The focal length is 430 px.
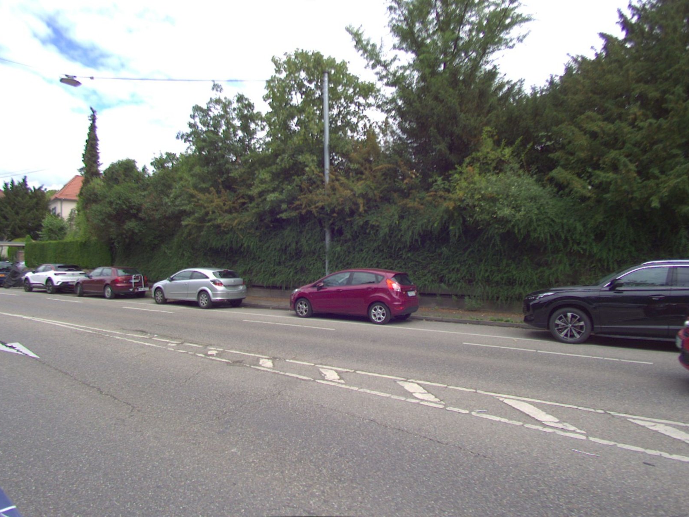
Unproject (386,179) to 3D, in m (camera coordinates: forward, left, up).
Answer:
(15.90, -1.52, 2.81)

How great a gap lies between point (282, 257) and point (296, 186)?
302 cm

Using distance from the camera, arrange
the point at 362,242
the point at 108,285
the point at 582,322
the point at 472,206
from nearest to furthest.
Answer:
the point at 582,322 < the point at 472,206 < the point at 362,242 < the point at 108,285

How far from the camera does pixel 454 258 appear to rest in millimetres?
13684

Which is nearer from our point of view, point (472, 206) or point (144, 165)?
point (472, 206)

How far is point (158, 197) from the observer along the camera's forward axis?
831 inches

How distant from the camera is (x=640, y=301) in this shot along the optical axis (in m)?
8.43

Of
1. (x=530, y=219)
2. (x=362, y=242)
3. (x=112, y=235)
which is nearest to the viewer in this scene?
(x=530, y=219)

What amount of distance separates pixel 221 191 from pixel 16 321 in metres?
10.1

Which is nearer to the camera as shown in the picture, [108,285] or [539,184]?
[539,184]

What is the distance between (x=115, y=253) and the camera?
77.8 feet

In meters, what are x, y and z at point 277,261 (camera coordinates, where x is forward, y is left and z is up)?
(17.32, 2.74, -0.13)

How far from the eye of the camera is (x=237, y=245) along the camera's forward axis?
1792 centimetres

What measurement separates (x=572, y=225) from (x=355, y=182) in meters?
6.81

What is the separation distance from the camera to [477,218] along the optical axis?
12633 millimetres

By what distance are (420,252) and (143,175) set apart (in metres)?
16.8

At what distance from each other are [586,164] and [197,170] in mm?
14324

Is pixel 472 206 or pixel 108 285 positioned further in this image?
pixel 108 285

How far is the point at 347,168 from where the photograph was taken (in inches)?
641

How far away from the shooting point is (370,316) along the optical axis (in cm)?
1153

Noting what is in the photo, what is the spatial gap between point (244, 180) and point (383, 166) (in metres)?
7.69

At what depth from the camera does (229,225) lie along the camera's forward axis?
57.7 ft

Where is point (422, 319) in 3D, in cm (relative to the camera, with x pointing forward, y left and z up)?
(1262, -222, -171)
